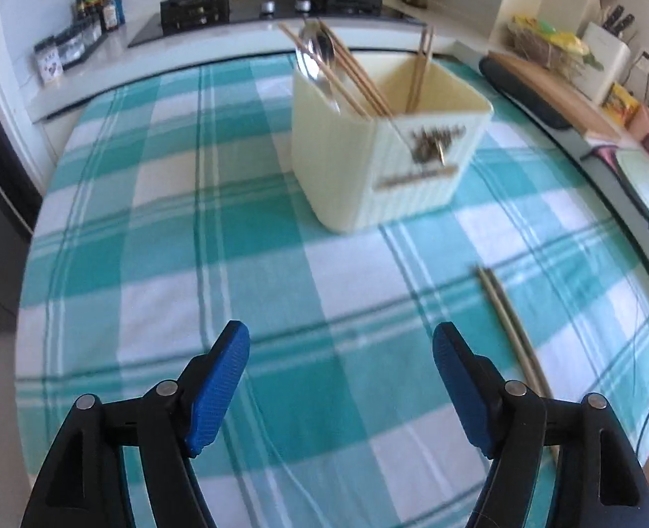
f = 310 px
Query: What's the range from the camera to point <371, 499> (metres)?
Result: 0.168 m
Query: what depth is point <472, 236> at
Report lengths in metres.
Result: 0.300 m
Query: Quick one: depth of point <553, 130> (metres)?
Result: 0.426 m
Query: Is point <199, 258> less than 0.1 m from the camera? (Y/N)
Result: N
